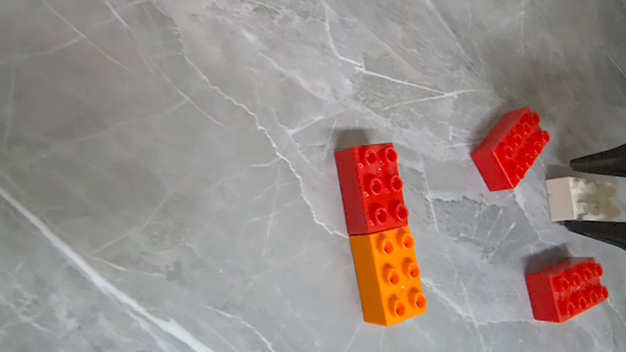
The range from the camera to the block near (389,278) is 25.5 cm.
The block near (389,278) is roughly 3.8 cm across.
